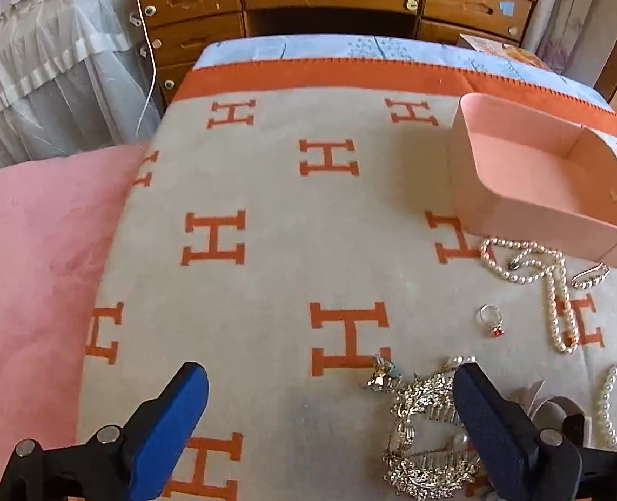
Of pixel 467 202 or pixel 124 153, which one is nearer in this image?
pixel 467 202

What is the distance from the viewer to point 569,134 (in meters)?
0.24

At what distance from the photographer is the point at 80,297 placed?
35.7cm

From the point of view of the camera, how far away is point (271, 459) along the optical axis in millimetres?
156

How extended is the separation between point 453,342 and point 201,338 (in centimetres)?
15.6

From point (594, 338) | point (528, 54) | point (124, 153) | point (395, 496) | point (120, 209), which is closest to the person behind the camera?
point (395, 496)

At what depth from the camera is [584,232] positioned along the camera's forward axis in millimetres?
184

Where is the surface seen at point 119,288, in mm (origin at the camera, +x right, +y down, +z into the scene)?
(-138, 25, 214)

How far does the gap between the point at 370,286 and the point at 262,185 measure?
115 mm

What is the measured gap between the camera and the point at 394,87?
0.32m

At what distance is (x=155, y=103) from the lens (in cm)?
103.9

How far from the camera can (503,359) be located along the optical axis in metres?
0.18

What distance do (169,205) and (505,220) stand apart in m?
0.25

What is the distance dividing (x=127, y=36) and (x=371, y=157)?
1.08 meters

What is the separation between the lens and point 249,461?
0.15 meters

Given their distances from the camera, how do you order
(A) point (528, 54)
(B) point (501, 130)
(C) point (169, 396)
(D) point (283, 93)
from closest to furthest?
1. (C) point (169, 396)
2. (B) point (501, 130)
3. (D) point (283, 93)
4. (A) point (528, 54)

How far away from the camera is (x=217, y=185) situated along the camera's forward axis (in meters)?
0.26

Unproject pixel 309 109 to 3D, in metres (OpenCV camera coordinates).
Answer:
(0.000, -0.137, 0.303)

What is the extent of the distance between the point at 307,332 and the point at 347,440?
68 mm

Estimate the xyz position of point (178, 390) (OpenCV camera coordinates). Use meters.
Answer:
(-0.039, 0.040, 0.086)

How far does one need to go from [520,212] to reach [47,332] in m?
0.53

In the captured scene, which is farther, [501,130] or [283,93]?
[283,93]

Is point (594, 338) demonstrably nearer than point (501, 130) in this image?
Yes
